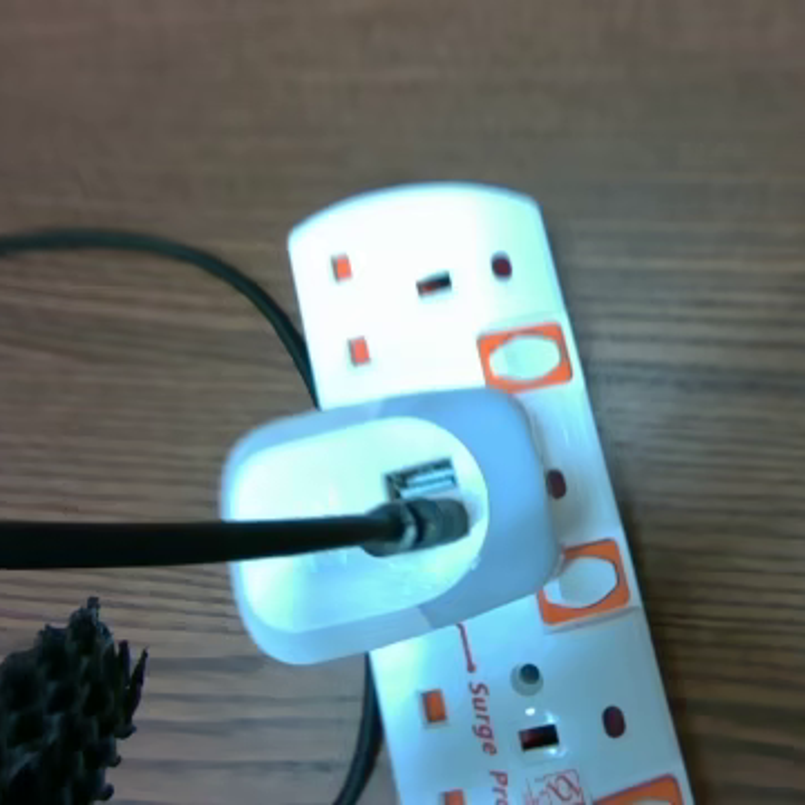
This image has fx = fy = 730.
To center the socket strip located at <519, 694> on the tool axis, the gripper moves zero centimetres right and six centimetres down.
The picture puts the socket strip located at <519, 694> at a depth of sixteen centimetres.
